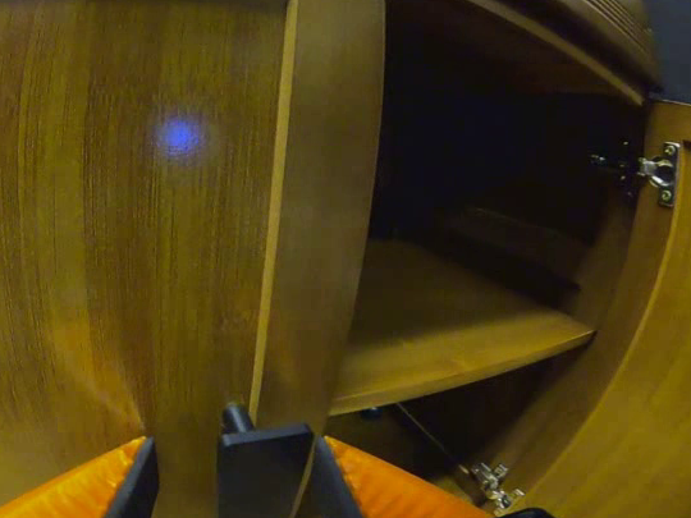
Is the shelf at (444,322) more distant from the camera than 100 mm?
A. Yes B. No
A.

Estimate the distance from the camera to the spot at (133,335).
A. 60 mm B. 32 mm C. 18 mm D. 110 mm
D.

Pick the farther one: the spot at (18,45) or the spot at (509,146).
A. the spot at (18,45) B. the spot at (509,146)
B.

